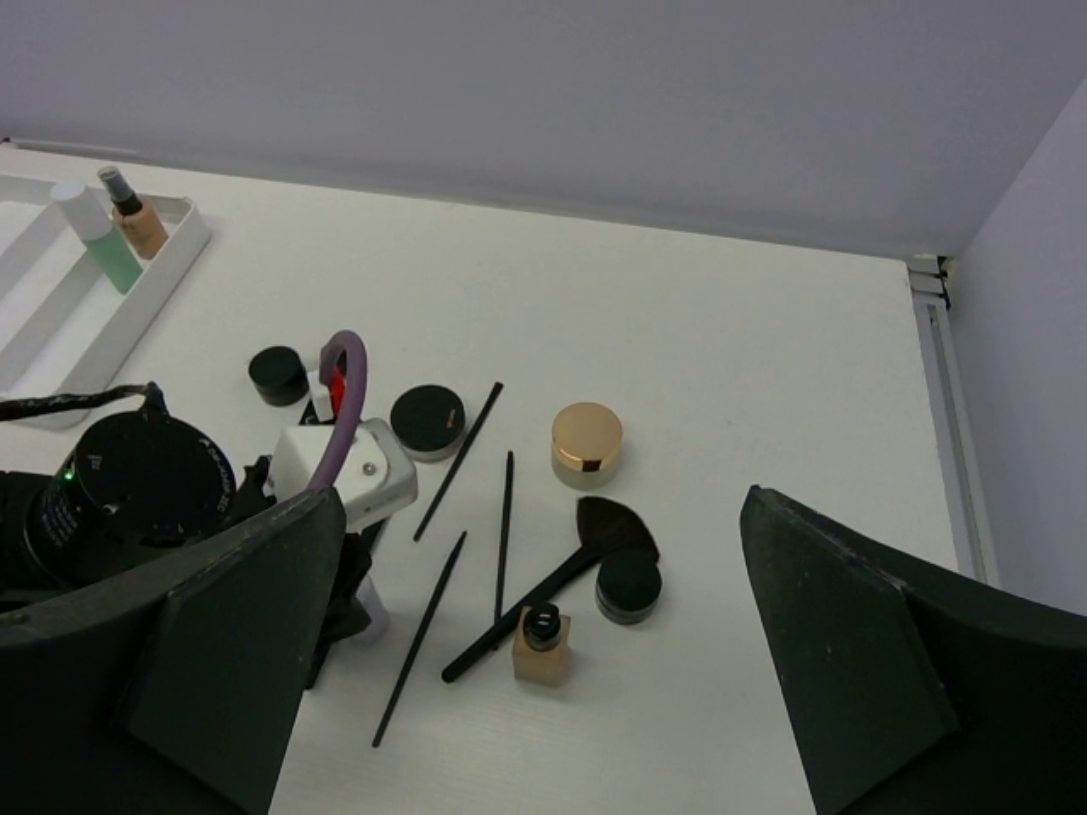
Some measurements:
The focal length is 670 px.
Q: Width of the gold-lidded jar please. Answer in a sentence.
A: In reality, the gold-lidded jar is 52 mm wide.
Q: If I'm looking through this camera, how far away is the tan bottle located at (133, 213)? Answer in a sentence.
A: The z-distance from the camera to the tan bottle located at (133, 213) is 649 mm.
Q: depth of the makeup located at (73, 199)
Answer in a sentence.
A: The depth of the makeup located at (73, 199) is 569 mm.
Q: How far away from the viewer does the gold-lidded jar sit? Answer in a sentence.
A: The estimated depth of the gold-lidded jar from the camera is 520 mm.
